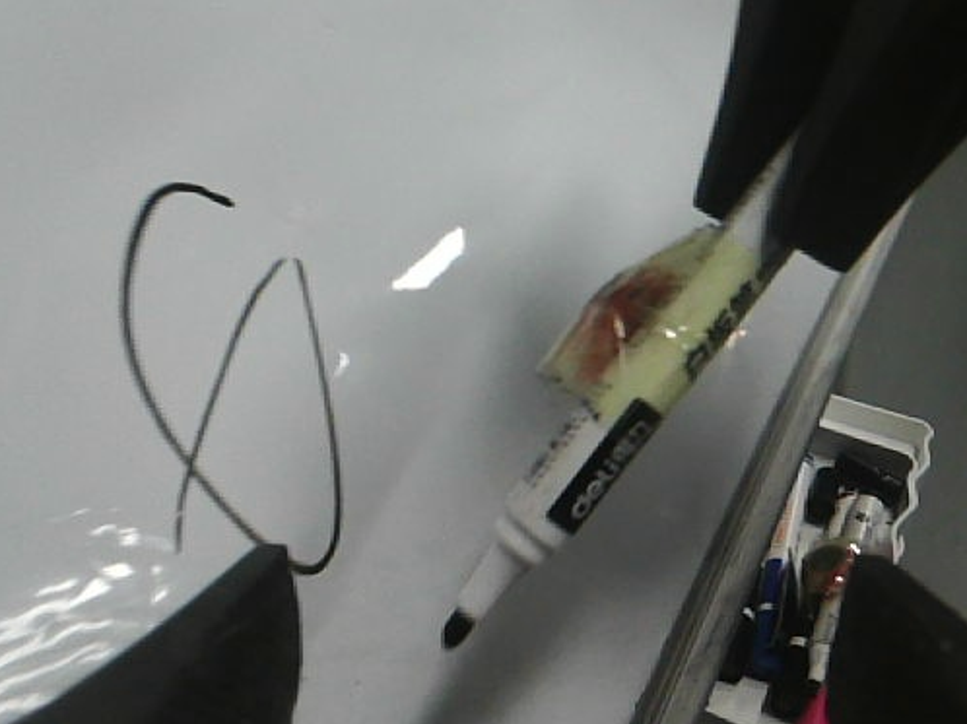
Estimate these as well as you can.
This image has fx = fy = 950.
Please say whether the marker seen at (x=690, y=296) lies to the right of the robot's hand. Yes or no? yes
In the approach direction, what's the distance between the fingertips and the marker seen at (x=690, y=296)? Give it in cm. 4.4 cm
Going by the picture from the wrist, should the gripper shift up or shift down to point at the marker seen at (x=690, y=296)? up
